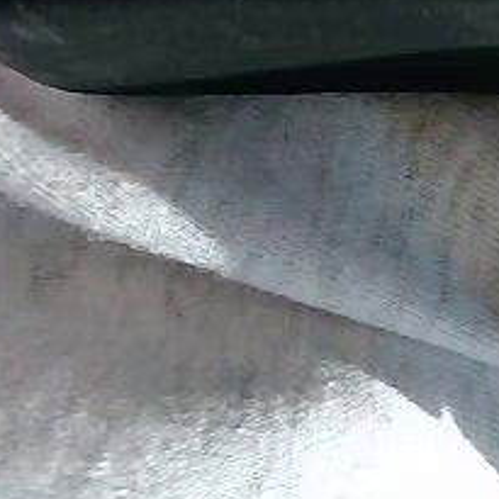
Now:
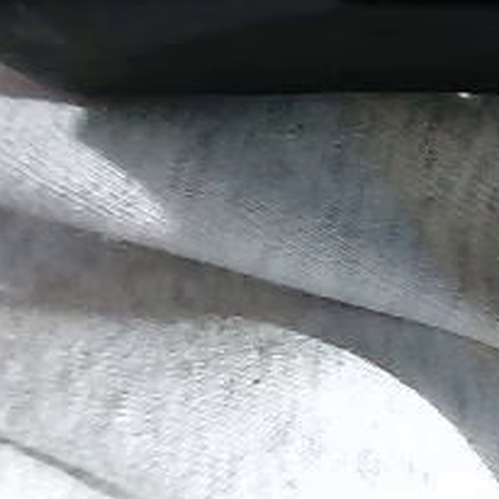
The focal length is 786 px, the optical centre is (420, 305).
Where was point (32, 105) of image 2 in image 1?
moved
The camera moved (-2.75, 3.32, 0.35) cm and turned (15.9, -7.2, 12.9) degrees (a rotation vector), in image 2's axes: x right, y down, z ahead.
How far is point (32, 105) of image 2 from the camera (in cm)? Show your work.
In image 1: it moved, so can't triangulate
Depth by eye ≈ 7.8 cm
